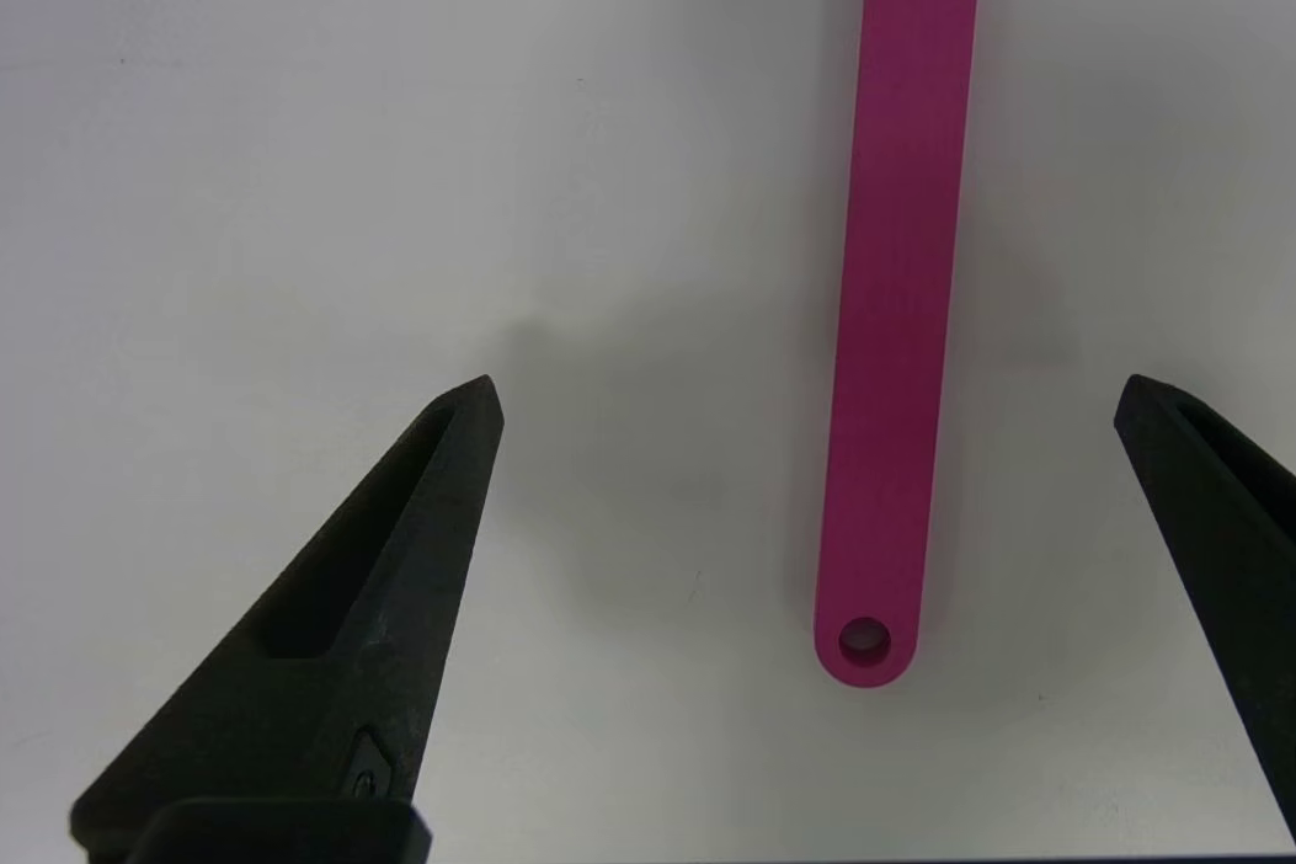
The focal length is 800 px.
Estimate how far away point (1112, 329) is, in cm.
14.1
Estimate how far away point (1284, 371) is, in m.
0.139
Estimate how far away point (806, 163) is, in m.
0.144
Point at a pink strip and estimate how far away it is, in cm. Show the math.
Position in the image: (892, 332)
Edge pixels: (836, 337), (946, 346)
Apparent span = sqrt((946 - 836)^2 + (346 - 337)^2) = 110 px
Actual span: about 1.8 cm
Depth = focal length * actual span / apparent span = 800 * 1.8 / 110 = 13.1 cm
